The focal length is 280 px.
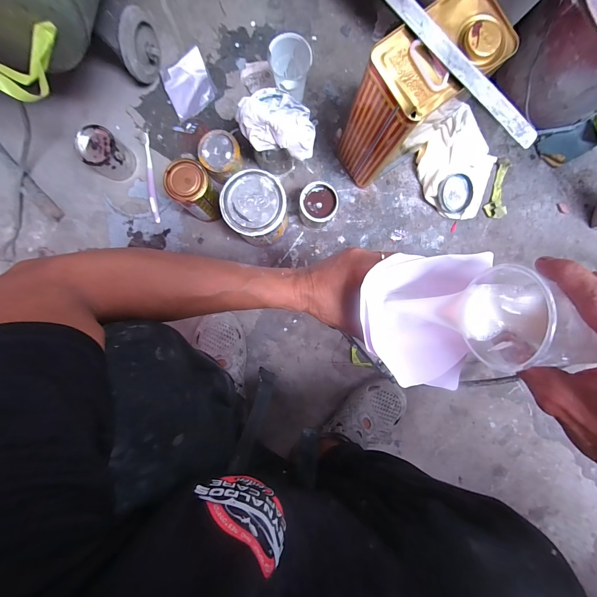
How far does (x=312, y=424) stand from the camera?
0.61 meters

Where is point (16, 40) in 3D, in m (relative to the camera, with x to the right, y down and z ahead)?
(-0.344, -0.315, 0.343)

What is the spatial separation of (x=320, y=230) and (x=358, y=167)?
0.14 m

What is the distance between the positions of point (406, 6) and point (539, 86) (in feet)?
1.19

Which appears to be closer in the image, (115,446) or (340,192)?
(115,446)

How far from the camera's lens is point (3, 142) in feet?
1.91

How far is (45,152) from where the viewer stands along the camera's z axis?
1.844 ft

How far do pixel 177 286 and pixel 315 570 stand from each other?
25.2 centimetres

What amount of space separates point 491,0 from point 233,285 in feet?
1.51

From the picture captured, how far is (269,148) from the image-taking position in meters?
0.47

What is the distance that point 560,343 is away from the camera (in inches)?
6.89

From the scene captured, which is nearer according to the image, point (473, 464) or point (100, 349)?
point (100, 349)

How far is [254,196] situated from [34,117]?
0.47 m

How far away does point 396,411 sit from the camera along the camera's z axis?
0.57 meters

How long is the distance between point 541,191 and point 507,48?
389mm

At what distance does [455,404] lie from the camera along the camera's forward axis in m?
0.62

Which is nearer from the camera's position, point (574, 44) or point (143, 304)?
point (143, 304)

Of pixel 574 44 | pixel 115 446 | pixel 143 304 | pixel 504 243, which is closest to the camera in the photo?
pixel 115 446

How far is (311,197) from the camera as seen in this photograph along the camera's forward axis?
530 mm

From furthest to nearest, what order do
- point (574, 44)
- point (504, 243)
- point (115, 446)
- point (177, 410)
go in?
point (504, 243) → point (574, 44) → point (177, 410) → point (115, 446)

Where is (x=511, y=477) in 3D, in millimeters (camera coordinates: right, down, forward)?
(476, 400, 630)

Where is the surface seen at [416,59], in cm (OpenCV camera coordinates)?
(14.5, -29.3, 34.5)

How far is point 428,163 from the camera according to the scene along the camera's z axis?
57.5 centimetres
